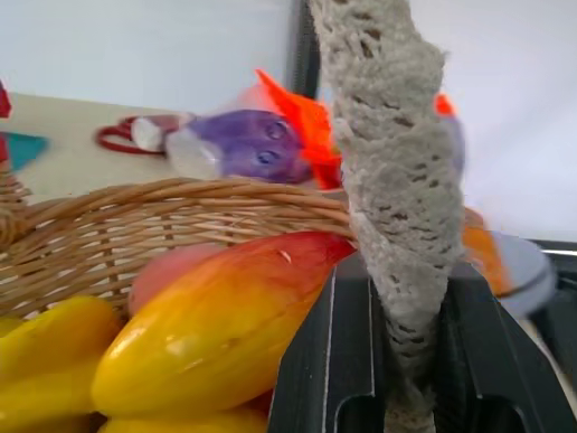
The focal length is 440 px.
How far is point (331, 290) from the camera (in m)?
0.07
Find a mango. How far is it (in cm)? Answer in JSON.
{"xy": [199, 351], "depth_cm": 12.6}
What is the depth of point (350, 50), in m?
0.06
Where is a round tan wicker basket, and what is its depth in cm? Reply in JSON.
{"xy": [83, 245], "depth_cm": 21.6}
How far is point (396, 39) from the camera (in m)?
0.06
